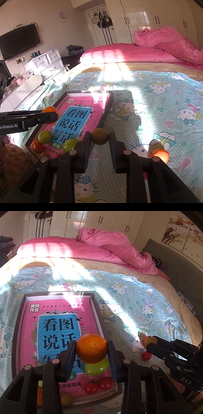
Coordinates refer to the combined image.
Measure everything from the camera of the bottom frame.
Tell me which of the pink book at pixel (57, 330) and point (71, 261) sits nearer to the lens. the pink book at pixel (57, 330)
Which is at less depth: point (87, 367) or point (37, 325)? point (87, 367)
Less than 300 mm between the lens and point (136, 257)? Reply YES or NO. NO
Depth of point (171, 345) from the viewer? 146 mm
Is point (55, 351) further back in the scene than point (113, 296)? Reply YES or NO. NO
